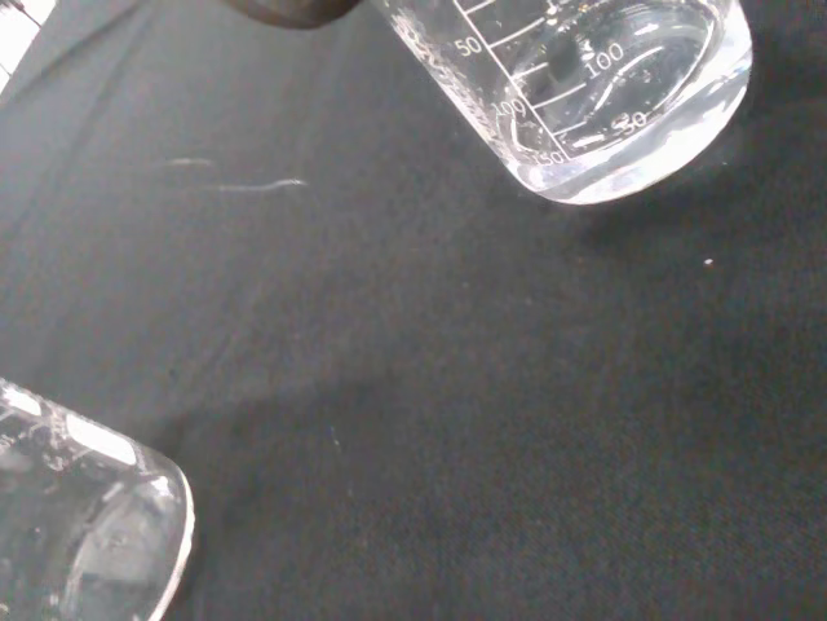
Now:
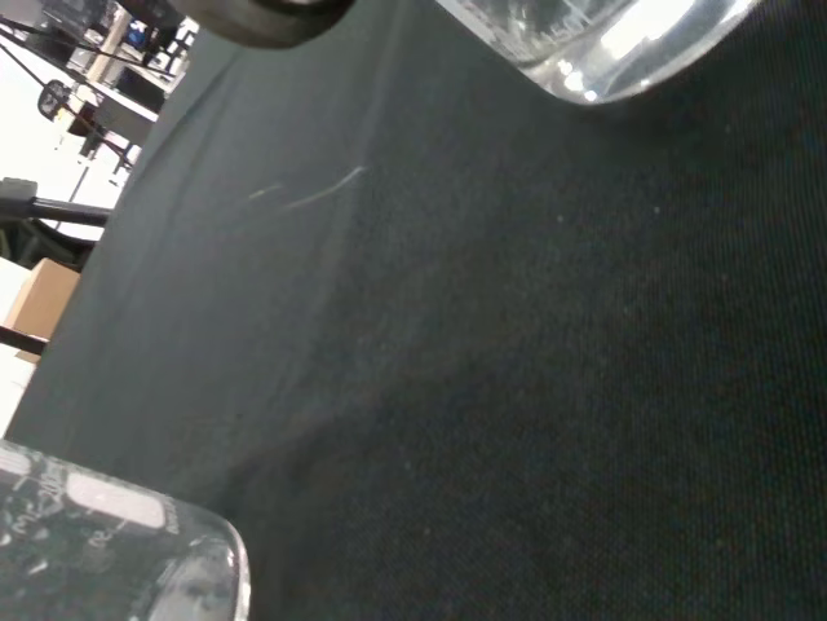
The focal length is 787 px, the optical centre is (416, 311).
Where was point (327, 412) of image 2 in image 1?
[264, 388]
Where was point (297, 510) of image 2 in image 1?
[237, 461]
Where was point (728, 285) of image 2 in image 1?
[566, 367]
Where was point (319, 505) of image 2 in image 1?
[258, 460]
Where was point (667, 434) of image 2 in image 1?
[518, 453]
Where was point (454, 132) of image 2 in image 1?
[386, 181]
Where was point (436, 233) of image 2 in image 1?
[366, 264]
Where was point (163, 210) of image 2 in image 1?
[62, 137]
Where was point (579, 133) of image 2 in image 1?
[485, 224]
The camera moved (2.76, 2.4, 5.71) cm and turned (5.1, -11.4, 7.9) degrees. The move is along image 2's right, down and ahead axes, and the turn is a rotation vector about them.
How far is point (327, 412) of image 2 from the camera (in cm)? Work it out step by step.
Match in image 1: (264, 388)
Lens distortion: small
With the camera's turn undone = (264, 388) rotated by (-5.1, 11.4, -7.9) degrees = (438, 467)
Disparity in x = 438 - 327 = 111 px
Pixels from centre = 438 - 416 = 22 px
Depth = (focal length × move right - pixels from centre × move ahead) / disparity = (787 × 2.76 - 22 × 5.71) / 111 = (2172.12 - 125.62) / 111 = 2046.5 / 111 = 18.4 cm
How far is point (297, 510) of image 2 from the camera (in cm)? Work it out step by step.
Match in image 1: (237, 461)
Lens distortion: small
With the camera's turn undone = (237, 461) rotated by (-5.1, 11.4, -7.9) degrees = (421, 543)
Disparity in x = 421 - 297 = 124 px
Pixels from centre = 421 - 416 = 5 px
Depth = (focal length × move right - pixels from centre × move ahead) / disparity = (787 × 2.76 - 5 × 5.71) / 124 = (2172.12 - 28.55) / 124 = 2143.57 / 124 = 17.3 cm
